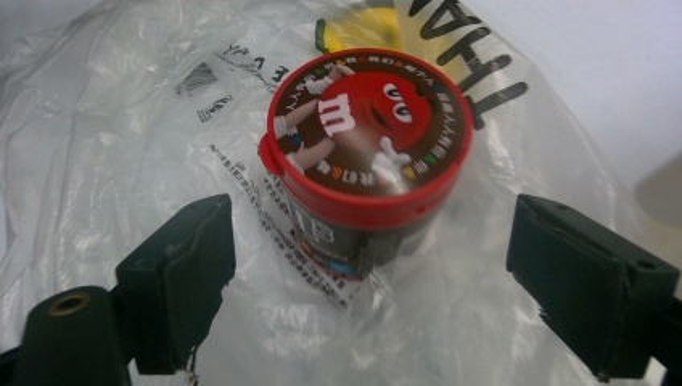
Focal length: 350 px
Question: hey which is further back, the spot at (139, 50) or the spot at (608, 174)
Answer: The spot at (139, 50).

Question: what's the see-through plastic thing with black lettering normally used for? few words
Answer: carrying or packing items

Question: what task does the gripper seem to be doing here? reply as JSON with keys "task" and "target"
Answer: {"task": "lining up to grasp", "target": "M&M's container with red lid"}

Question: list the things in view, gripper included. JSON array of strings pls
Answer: ["M&M's container", "clear plastic bag with printing", "two black gripper fingers", "white surface"]

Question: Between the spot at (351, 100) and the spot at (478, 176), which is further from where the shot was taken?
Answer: The spot at (478, 176).

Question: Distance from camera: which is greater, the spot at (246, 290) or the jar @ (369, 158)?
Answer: The spot at (246, 290).

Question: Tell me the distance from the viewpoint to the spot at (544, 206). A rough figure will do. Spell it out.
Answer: Eighty-four millimetres.

